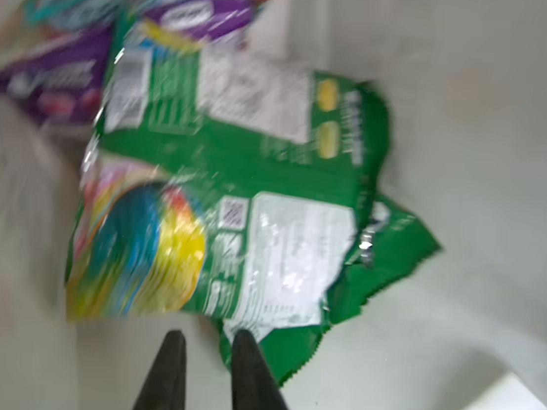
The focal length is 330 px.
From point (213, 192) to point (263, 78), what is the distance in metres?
0.06

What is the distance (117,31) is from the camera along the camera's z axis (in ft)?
0.42

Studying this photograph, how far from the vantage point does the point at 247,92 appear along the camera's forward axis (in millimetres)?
152

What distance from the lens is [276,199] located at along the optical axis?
0.520 ft

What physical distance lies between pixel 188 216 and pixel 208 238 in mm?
13

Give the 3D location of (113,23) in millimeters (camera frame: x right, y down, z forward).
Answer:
(-72, -76, 131)

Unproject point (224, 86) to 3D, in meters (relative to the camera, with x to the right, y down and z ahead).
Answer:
(-0.023, -0.051, 0.146)

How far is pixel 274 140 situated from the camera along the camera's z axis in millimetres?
159

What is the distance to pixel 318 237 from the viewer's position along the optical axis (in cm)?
17.3

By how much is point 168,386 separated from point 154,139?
0.305 feet

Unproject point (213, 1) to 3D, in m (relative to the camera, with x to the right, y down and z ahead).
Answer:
(-0.028, -0.090, 0.145)

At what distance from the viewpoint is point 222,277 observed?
0.15 meters

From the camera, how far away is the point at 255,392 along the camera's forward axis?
0.07 meters

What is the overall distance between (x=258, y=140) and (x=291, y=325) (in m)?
0.09

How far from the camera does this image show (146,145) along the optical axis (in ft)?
0.44

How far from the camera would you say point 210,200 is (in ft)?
0.48

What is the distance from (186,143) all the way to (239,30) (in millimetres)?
64

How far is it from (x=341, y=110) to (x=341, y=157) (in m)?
0.02
